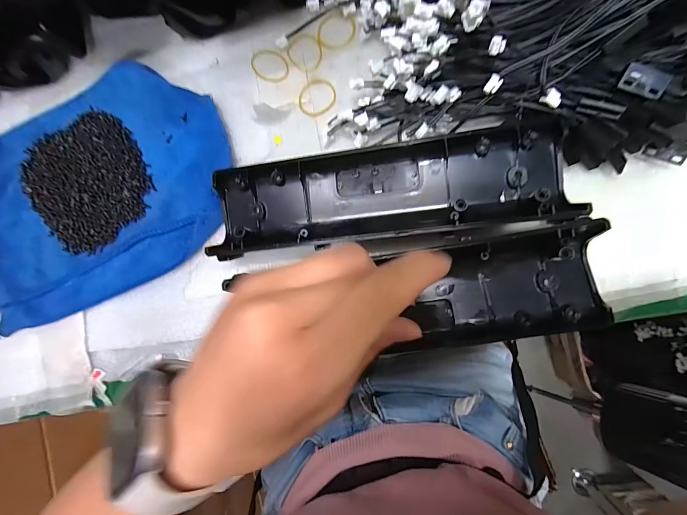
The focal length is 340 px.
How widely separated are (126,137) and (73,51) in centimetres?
8.7

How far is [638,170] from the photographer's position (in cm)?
23.1

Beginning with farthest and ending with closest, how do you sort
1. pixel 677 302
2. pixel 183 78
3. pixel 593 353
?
pixel 593 353
pixel 183 78
pixel 677 302

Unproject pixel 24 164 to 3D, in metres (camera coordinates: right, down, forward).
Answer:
(-0.275, -0.080, 0.289)

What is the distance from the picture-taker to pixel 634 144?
0.706 ft

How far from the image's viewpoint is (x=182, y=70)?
11.17 inches

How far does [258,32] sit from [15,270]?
289mm

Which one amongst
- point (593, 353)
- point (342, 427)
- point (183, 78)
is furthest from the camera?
point (593, 353)

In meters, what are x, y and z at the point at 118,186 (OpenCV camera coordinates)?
(-0.187, -0.059, 0.280)

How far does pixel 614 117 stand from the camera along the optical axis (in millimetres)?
200

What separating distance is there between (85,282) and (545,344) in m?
1.069

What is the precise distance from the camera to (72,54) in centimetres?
28.6

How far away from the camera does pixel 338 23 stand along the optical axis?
268mm

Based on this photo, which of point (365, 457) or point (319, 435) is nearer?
point (365, 457)

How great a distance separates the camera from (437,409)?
0.372 meters

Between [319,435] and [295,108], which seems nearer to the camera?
[295,108]

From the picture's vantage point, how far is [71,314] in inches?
11.17

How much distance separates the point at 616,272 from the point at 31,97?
1.662 feet

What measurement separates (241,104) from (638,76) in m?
0.267

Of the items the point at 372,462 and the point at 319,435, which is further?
the point at 319,435

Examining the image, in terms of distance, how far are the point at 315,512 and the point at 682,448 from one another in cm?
22.4

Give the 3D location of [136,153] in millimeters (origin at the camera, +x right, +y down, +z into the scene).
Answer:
(-173, -87, 280)

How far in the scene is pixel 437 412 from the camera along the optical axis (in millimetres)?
369
